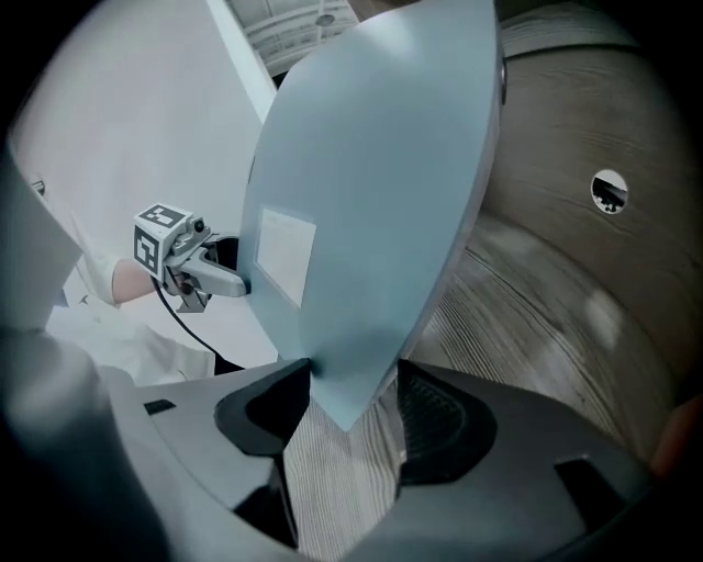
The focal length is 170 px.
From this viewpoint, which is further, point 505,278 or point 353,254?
point 505,278

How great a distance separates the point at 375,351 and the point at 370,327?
0.49 inches

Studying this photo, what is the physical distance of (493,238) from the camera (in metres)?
0.230

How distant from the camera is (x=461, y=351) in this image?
139 mm

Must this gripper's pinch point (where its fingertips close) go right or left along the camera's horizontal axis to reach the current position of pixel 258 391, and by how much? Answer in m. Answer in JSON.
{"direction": "left", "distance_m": 0.030}

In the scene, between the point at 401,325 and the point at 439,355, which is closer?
the point at 401,325

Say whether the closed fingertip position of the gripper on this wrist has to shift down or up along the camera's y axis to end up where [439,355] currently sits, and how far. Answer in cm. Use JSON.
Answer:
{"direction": "down", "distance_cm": 2.5}

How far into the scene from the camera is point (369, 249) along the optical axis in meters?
0.073

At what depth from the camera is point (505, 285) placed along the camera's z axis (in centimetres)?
16.7

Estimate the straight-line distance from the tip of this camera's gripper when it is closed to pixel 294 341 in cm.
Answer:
3.7

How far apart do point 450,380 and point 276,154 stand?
0.613 feet

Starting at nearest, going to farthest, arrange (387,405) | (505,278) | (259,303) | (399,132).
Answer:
(399,132) < (387,405) < (259,303) < (505,278)

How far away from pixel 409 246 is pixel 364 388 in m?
0.078

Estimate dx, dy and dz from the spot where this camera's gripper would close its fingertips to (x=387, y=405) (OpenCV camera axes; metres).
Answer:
(0.038, 0.065, 0.022)

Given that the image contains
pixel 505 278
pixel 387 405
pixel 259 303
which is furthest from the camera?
pixel 505 278

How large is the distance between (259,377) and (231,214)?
1.780 feet

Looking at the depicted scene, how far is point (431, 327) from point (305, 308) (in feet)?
0.460

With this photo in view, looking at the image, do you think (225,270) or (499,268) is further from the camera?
(499,268)

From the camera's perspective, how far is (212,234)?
0.674 ft

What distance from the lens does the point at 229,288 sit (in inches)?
6.30

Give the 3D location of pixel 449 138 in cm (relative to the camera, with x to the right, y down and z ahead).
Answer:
(3.6, -5.2, 4.6)

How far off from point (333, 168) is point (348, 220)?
0.033 m

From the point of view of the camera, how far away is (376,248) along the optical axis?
2.79 inches

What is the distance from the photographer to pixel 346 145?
7.3cm

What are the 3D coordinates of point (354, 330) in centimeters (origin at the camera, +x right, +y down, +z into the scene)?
(0.0, 2.8, 8.3)

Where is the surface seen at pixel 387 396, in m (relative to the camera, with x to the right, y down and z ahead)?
(0.032, 0.112, 0.135)

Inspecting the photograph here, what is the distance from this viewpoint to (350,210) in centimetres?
7.6
